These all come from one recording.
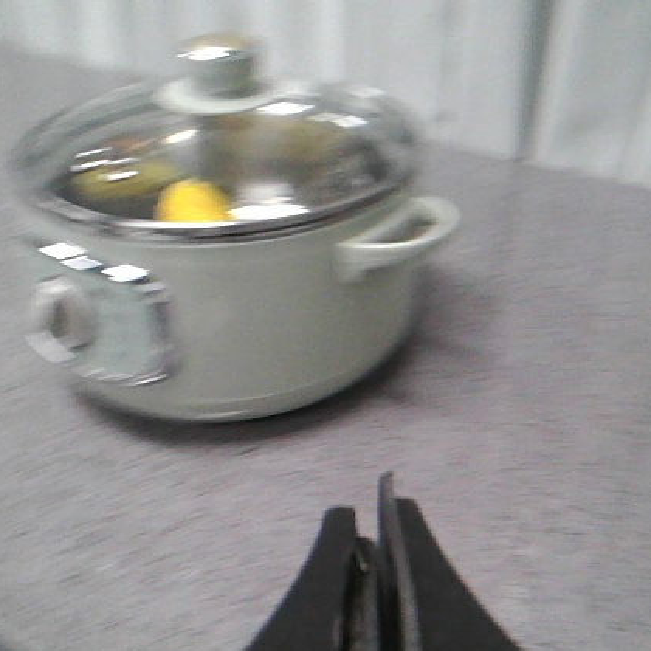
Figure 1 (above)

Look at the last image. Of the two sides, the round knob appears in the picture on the left.
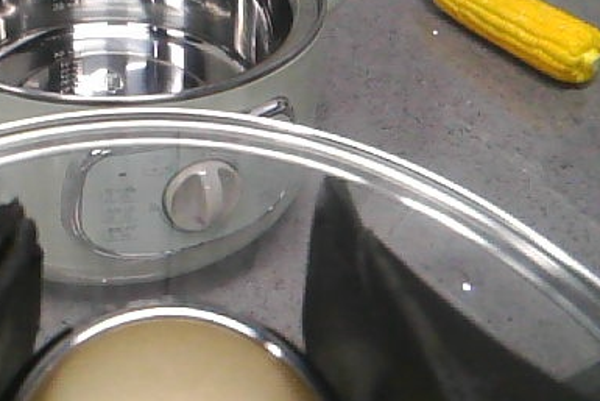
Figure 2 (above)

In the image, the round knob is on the left.
